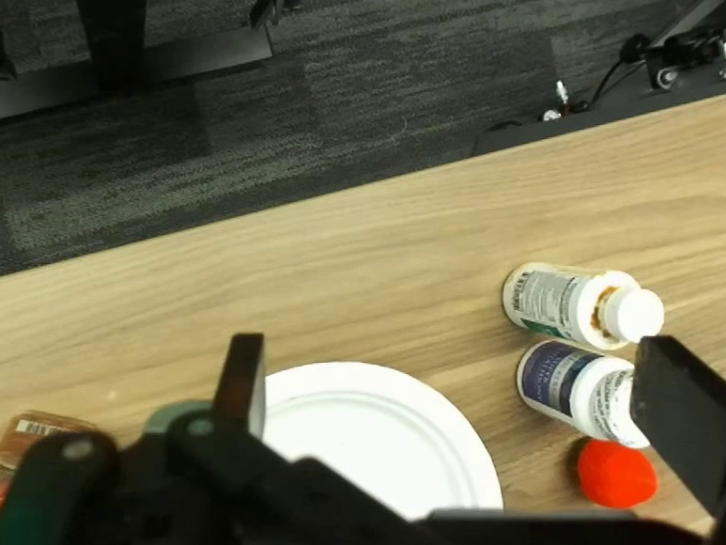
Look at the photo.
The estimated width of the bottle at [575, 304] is 0.04 m.
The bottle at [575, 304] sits 0.36 m from the camera.
